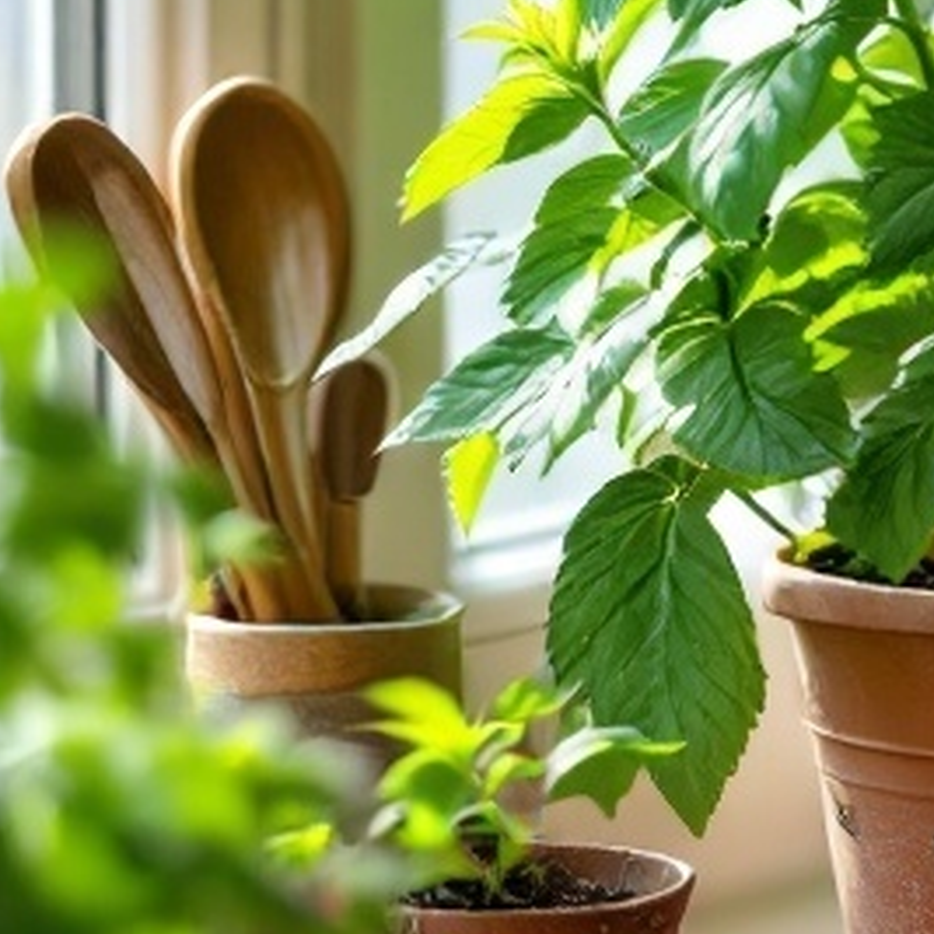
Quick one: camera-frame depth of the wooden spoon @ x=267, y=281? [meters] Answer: 1.79 meters
